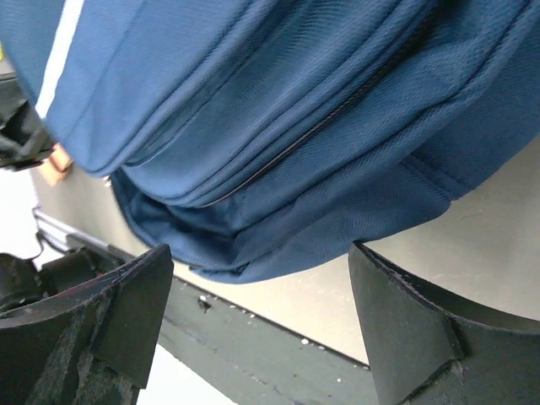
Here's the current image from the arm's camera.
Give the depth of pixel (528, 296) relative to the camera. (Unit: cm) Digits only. 13.8
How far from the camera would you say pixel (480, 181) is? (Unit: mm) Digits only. 112
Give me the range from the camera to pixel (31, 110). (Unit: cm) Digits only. 26.1
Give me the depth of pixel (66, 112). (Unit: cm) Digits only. 17.5
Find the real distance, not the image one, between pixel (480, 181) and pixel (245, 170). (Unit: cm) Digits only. 8.2
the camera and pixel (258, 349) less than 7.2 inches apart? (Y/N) N
